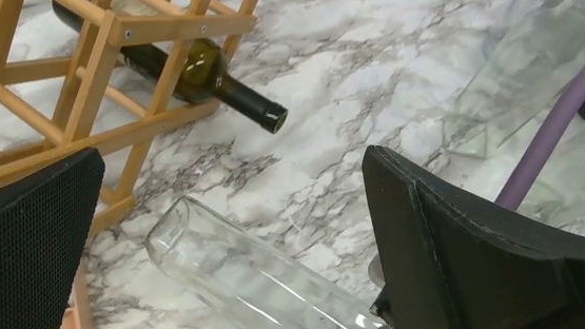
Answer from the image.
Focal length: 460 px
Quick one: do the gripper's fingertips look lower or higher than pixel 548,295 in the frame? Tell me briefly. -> In the frame, the gripper's fingertips appear higher than pixel 548,295.
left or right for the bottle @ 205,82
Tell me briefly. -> Compared with the jaws, the bottle @ 205,82 is off to the left.
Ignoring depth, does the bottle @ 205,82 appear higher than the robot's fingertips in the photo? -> Yes.
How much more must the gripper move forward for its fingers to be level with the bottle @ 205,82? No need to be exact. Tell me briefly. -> To be level with the bottle @ 205,82, the gripper must still advance 23 centimetres.
